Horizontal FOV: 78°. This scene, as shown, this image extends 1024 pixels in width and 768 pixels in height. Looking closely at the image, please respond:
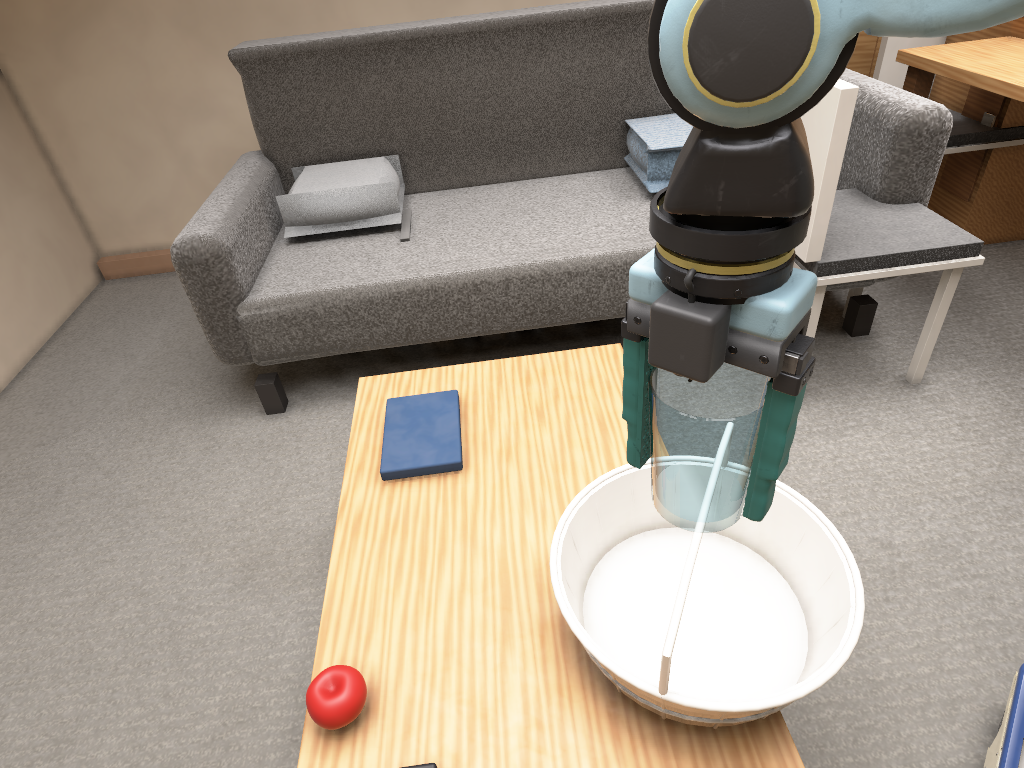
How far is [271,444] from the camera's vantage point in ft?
6.21

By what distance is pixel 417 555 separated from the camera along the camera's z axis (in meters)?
1.02

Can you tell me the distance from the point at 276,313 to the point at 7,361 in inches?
50.84

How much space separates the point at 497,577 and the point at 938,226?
150.0cm

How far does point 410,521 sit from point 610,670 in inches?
18.48

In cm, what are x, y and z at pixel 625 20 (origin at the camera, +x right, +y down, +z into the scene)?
(37.2, -119.1, 207.0)

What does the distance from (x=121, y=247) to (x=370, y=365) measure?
5.346ft

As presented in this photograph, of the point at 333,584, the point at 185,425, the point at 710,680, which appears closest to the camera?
the point at 710,680

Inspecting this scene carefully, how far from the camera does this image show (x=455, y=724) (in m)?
0.80

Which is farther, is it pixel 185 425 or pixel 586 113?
pixel 586 113

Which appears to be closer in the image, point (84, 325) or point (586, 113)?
point (586, 113)

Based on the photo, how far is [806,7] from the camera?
0.20 metres

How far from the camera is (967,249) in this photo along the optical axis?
1571 millimetres

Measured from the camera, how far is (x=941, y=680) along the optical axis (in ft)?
3.86

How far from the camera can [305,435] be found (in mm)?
1911

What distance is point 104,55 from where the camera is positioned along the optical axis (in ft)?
8.12

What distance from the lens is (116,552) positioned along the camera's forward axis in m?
1.61

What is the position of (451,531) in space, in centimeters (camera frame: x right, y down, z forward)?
(-10.1, 24.5, 105.1)

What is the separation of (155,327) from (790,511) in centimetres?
248.7

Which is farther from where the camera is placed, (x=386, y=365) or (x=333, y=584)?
(x=386, y=365)

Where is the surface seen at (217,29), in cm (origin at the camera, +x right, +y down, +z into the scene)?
(-114.7, -138.1, 246.1)

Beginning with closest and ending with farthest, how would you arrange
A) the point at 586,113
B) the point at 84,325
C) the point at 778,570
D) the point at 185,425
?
the point at 778,570 < the point at 185,425 < the point at 586,113 < the point at 84,325

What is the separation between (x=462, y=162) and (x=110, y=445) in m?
1.50
